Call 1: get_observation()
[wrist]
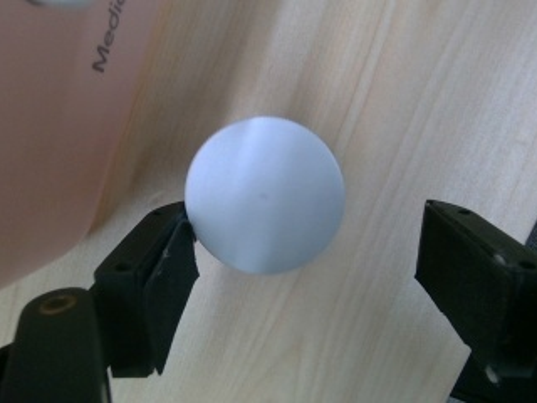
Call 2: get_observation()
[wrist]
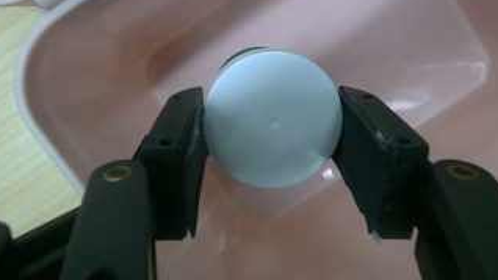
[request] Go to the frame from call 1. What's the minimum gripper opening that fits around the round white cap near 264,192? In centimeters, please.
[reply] Approx. 4.0 cm
